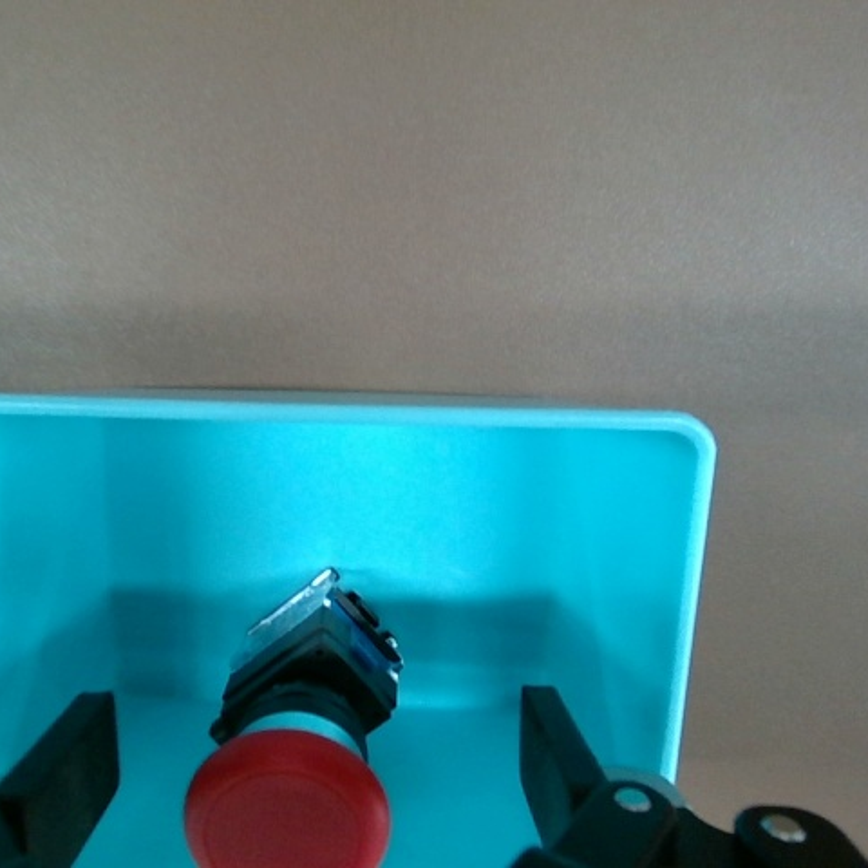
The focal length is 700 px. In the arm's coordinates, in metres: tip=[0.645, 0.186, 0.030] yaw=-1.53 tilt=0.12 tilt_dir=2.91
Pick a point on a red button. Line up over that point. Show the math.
Red button: at (281, 800)
Where the gripper would land: (321, 706)
Offset right in the image ≈ -0.004 m
Offset up in the image ≈ 0.007 m, after correcting for the viewing angle (in raw pixels, the point is below the landing spot)
Image right, in the arm's axes = (cos(yaw), sin(yaw)) = (cos(-1.53), sin(-1.53)) = (0.041, -0.999)
Image up, in the arm's axes = (-sin(yaw), cos(yaw)) = (0.999, 0.041)
Move = offset right × image right + offset up × image up = -0.004 × (0.041, -0.999) + 0.007 × (0.999, 0.041) = (0.007, 0.004) m
Goal = tip + move = (0.645, 0.186) + (0.007, 0.004) = (0.652, 0.190) m
Distance to move = √(0.007² + 0.004²) = 0.008 m
Lined up to begin with (within 0.02 m)? 0.008 < 0.02, so yes
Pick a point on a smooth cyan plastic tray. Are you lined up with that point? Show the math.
Smooth cyan plastic tray: at (103, 541)
Where the gripper would land: (321, 706)
Offset right in the image ≈ -0.063 m
Offset up in the image ≈ 0.029 m
Image right, in the arm's axes = (cos(yaw), sin(yaw)) = (cos(-1.53), sin(-1.53)) = (0.041, -0.999)
Image up, in the arm's axes = (-sin(yaw), cos(yaw)) = (0.999, 0.041)
Move = offset right × image right + offset up × image up = -0.063 × (0.041, -0.999) + 0.029 × (0.999, 0.041) = (0.026, 0.064) m
Goal = tip + move = (0.645, 0.186) + (0.026, 0.064) = (0.671, 0.250) m
Distance to move = √(0.026² + 0.064²) = 0.069 m
Lined up (within 0.02 m)? 0.069 ≥ 0.02, so no
